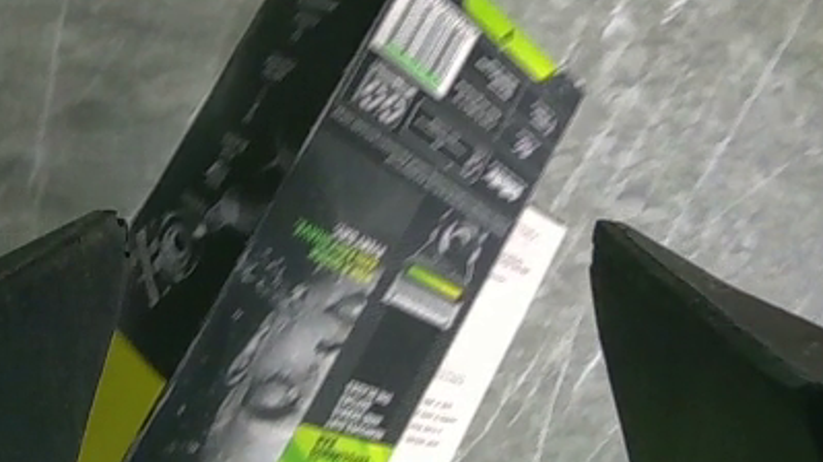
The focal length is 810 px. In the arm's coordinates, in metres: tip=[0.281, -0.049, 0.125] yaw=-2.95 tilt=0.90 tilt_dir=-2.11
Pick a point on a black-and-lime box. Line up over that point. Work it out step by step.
Black-and-lime box: at (320, 232)
Going straight down, the gripper lands at: (115, 120)
Gap right in the image: about 0.035 m
Gap up in the image: about -0.026 m
Image right, in the arm's axes = (cos(yaw), sin(yaw)) = (cos(-2.95), sin(-2.95)) = (-0.982, -0.190)
Image up, in the arm's axes = (-sin(yaw), cos(yaw)) = (0.190, -0.982)
Move = gap right * image right + gap up * image up = 0.035 * (-0.982, -0.190) + (-0.026) * (0.190, -0.982) = (-0.039, 0.019) m
New position = tip + move = (0.281, -0.049) + (-0.039, 0.019) = (0.242, -0.030) m
Length of the move = sqrt((-0.039)^2 + 0.019^2) = 0.043 m
Already lined up (within 0.02 m)? 0.043 >= 0.02, so no
